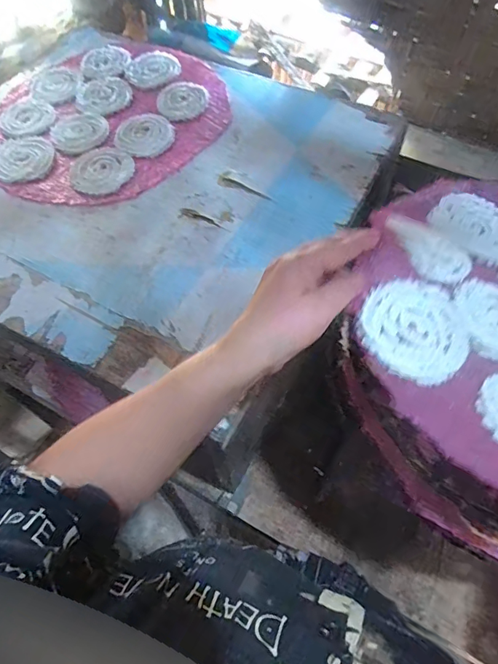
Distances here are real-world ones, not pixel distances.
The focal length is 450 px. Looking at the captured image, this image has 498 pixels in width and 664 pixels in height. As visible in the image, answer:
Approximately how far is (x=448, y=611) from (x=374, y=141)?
23.39 inches

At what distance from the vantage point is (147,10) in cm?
98.6

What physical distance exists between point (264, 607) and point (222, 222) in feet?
1.34

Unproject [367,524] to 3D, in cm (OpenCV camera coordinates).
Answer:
(15.4, 24.9, 59.3)

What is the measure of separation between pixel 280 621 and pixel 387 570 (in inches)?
13.60

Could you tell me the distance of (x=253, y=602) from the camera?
0.29 metres

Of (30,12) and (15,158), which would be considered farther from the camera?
(30,12)

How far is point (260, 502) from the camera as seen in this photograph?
0.62 metres

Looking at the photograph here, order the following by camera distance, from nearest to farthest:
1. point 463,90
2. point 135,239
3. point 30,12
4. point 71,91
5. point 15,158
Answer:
1. point 135,239
2. point 15,158
3. point 71,91
4. point 463,90
5. point 30,12

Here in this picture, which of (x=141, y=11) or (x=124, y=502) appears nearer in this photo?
(x=124, y=502)

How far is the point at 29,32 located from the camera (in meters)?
0.88

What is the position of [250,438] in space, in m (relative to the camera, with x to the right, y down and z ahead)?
(0.002, 0.150, 0.642)

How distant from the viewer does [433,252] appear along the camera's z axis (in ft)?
1.20

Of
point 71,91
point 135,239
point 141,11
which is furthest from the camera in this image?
point 141,11

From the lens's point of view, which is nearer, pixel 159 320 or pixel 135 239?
pixel 159 320

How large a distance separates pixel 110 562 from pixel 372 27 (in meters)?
0.86

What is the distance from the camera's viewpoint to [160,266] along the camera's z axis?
20.41 inches

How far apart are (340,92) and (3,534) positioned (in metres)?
0.94

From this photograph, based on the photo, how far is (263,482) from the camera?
0.63 metres

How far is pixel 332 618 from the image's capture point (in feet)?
0.98

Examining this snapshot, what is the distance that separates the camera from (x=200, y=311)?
0.49 m

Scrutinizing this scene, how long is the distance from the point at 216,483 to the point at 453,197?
1.489ft

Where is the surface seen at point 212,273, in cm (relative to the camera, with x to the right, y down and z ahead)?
(-4.1, -6.6, 51.2)
